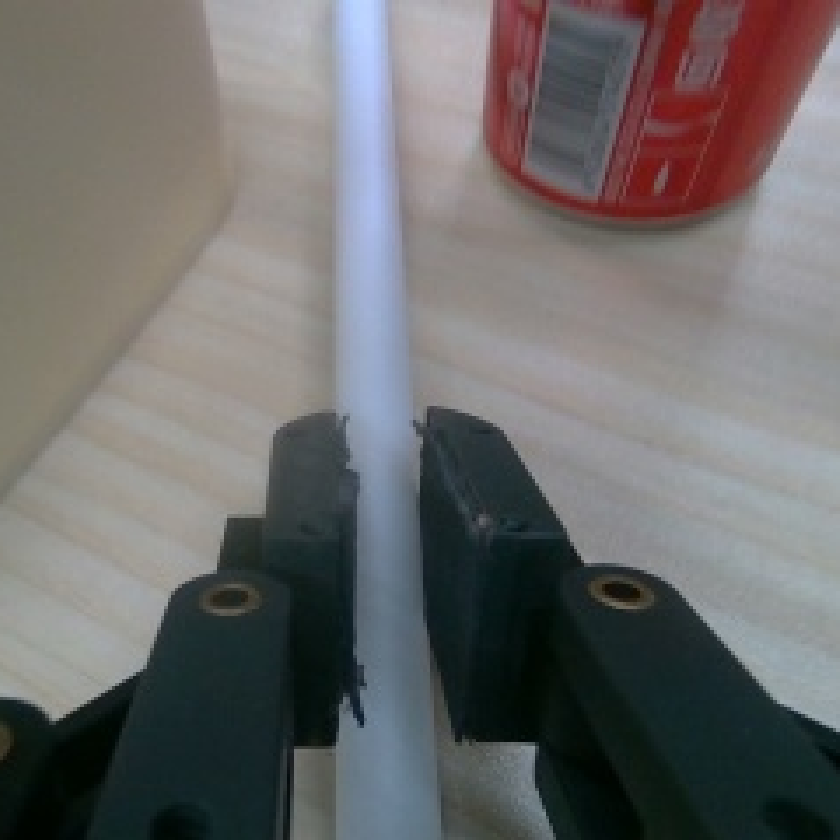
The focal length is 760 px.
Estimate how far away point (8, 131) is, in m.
0.102
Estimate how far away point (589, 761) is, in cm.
6.5
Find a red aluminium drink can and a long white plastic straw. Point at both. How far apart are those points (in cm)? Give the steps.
Red aluminium drink can: pixel (642, 89), depth: about 11.8 cm
Long white plastic straw: pixel (386, 750), depth: about 7.8 cm
Difference in the image plane: about 9.6 cm
Depth difference = 11.8 - 7.8 = 4.0 cm
Total distance = sqrt(difference in the image plane^2 + depth difference^2) = sqrt(9.6^2 + 4.0^2) = 10.4 cm
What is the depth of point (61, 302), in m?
0.125
